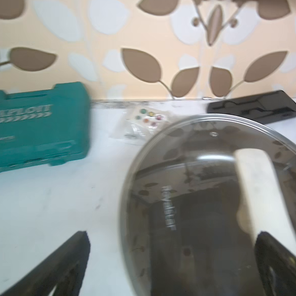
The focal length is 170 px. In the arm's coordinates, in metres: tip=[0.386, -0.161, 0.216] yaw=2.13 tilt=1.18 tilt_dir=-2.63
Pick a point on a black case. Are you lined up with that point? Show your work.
Black case: at (253, 108)
Going straight down, the gripper lands at: (159, 276)
Gap right in the picture ≈ 0.235 m
Gap up in the picture ≈ 0.338 m
Picture right, in the arm's axes = (cos(yaw), sin(yaw)) = (cos(2.13), sin(2.13)) = (-0.531, 0.848)
Picture up, in the arm's axes = (-sin(yaw), cos(yaw)) = (-0.848, -0.531)
Move = gap right × picture right + gap up × picture up = 0.235 × (-0.531, 0.848) + 0.338 × (-0.848, -0.531) = (-0.411, 0.020) m
Target = tip + move = (0.386, -0.161) + (-0.411, 0.020) = (-0.025, -0.141) m
Length of the move = √((-0.411)² + 0.020²) = 0.411 m
Lined up (within 0.02 m)? 0.411 ≥ 0.02, so no
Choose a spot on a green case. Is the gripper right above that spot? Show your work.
Green case: at (14, 132)
Going straight down, the gripper lands at: (159, 276)
Gap right in the picture ≈ -0.286 m
Gap up in the picture ≈ 0.201 m
Picture right, in the arm's axes = (cos(yaw), sin(yaw)) = (cos(2.13), sin(2.13)) = (-0.531, 0.848)
Picture up, in the arm's axes = (-sin(yaw), cos(yaw)) = (-0.848, -0.531)
Move = gap right × picture right + gap up × picture up = -0.286 × (-0.531, 0.848) + 0.201 × (-0.848, -0.531) = (-0.019, -0.349) m
Target = tip + move = (0.386, -0.161) + (-0.019, -0.349) = (0.367, -0.510) m
Length of the move = √((-0.019)² + (-0.349)²) = 0.350 m
Lined up (within 0.02 m)? 0.350 ≥ 0.02, so no
